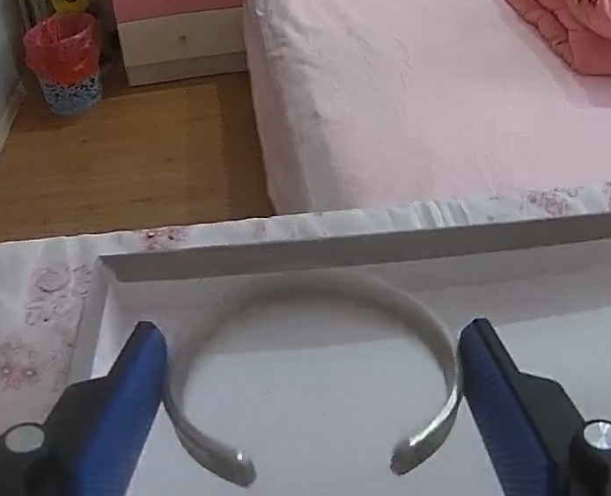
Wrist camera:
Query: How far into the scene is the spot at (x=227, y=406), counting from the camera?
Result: 19 centimetres.
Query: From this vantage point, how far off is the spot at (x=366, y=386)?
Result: 20 centimetres.
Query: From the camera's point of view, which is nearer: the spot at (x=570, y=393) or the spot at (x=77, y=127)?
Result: The spot at (x=570, y=393).
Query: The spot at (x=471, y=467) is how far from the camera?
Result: 17 centimetres.
